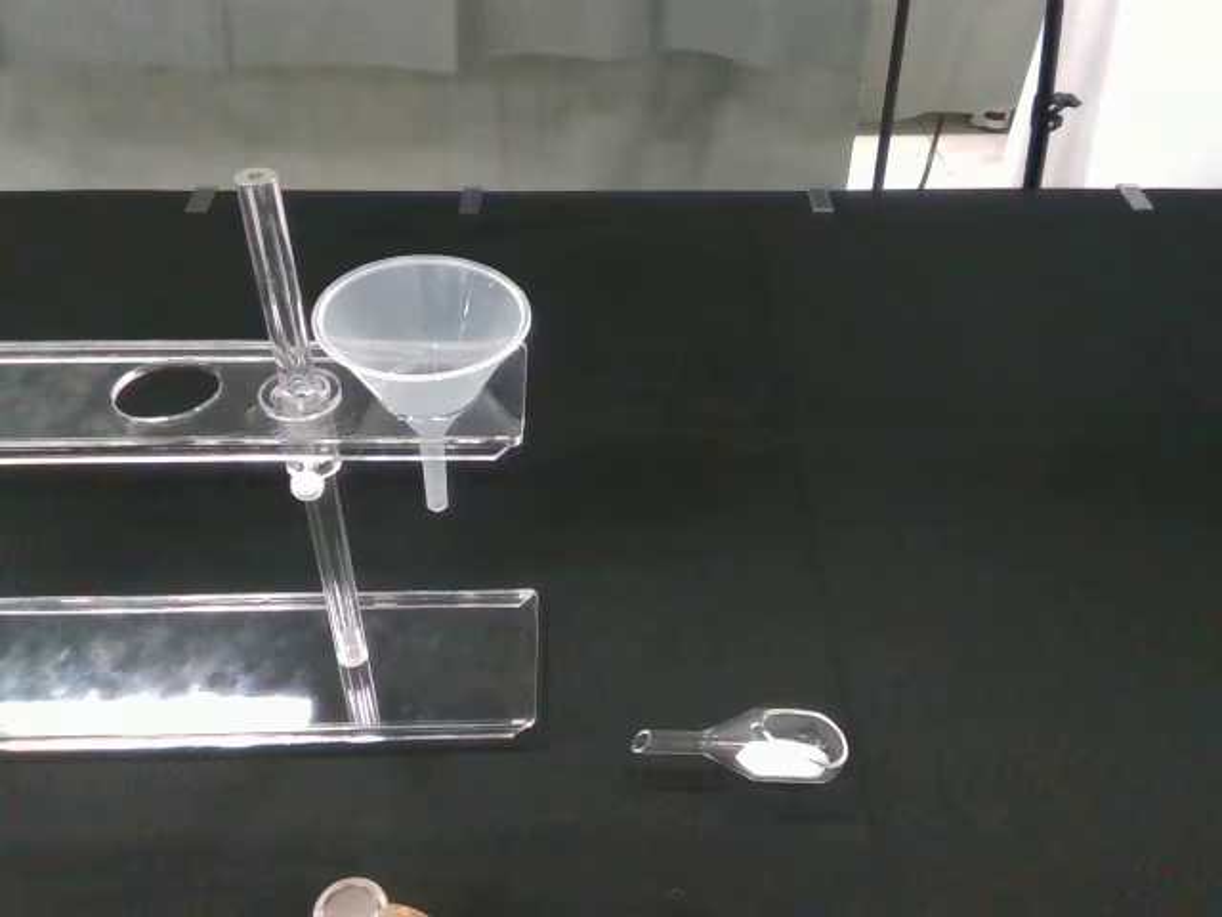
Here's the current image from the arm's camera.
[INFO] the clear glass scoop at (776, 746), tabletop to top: 19 mm
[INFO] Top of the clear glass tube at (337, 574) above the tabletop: 131 mm
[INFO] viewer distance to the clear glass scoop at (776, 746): 585 mm
